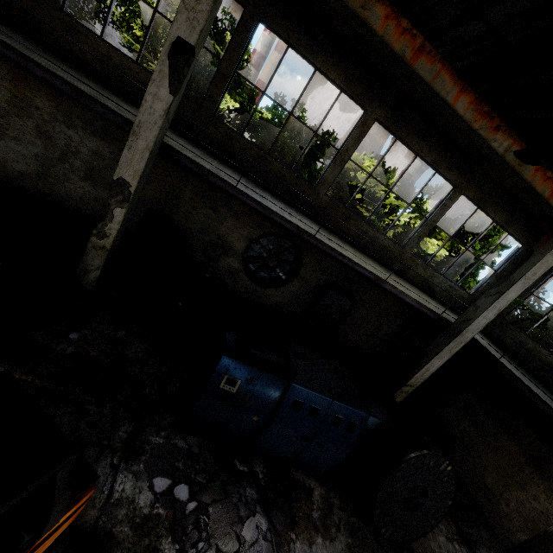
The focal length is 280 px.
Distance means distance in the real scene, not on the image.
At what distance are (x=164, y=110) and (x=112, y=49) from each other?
386 centimetres

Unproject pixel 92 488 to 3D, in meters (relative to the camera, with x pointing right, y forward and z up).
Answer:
(-2.04, 3.08, -2.36)

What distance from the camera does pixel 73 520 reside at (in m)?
3.35

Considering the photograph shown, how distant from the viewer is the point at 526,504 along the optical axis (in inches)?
312

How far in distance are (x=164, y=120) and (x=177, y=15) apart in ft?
5.35

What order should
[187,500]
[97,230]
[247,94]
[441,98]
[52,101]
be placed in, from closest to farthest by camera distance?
[187,500], [441,98], [97,230], [52,101], [247,94]

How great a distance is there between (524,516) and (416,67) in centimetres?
1192

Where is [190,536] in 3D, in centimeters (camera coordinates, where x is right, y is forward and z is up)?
(-127, 409, -384)

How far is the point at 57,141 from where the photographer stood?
7918mm

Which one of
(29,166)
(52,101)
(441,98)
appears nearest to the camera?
(441,98)

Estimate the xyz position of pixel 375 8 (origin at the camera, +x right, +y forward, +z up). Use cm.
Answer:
(173, 483, 469)

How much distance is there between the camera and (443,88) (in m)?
5.46

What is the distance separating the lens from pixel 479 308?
323 inches

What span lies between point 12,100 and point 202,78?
8708 mm

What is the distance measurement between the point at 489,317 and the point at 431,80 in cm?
661

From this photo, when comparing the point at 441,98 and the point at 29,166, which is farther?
the point at 29,166

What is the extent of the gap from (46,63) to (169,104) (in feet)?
9.10

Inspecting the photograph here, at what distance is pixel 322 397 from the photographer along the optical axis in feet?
18.7

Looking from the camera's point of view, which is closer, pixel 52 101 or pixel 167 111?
pixel 167 111

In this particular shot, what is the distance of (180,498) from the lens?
442cm

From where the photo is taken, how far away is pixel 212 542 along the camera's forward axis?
4.00 metres

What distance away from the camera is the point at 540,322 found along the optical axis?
10.1 metres
